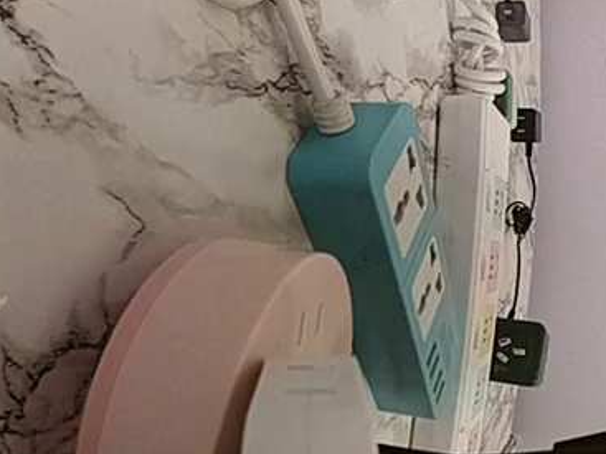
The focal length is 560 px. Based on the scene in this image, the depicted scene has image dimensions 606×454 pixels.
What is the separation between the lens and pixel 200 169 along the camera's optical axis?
0.152 meters

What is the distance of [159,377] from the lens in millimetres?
97

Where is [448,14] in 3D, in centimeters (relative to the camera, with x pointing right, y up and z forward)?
(9.4, 14.1, 34.1)

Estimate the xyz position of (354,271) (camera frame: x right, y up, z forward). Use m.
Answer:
(0.019, -0.017, 0.206)

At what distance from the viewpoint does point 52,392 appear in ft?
0.367

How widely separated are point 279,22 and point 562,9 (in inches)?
30.12

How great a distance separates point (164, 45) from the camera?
136 millimetres

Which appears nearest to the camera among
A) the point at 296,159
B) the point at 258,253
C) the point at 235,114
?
the point at 258,253

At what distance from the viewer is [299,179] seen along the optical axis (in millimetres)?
188

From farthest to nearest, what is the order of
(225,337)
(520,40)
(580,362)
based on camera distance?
(580,362) → (520,40) → (225,337)

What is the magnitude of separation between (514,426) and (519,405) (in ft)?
0.112

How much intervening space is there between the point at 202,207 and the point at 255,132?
33 mm

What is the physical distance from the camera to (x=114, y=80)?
124 mm

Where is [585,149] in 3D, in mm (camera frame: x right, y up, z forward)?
(410, 119, 739)

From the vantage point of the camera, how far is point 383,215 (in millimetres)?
184

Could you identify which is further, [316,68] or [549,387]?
[549,387]

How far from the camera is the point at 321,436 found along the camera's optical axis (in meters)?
0.067

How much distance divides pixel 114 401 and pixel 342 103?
12.8cm

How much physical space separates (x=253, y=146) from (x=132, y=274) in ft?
0.198

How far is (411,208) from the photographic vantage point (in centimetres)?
21.0

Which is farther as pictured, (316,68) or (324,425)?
(316,68)

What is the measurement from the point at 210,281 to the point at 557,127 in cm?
77.7

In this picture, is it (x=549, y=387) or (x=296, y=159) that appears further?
(x=549, y=387)
